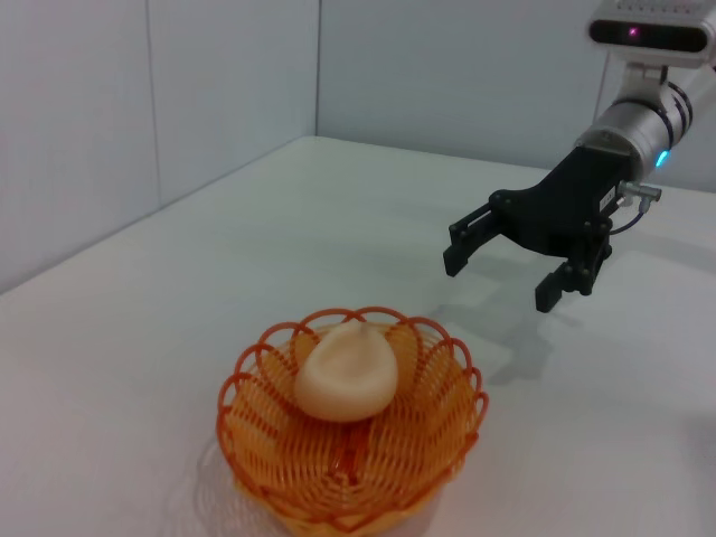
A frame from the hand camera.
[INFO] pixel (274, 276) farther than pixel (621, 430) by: 0.149 metres
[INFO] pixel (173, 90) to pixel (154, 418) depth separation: 0.259 metres
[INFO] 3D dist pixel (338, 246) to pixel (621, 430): 0.304 metres
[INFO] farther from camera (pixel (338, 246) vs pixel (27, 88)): Pixel (338, 246)
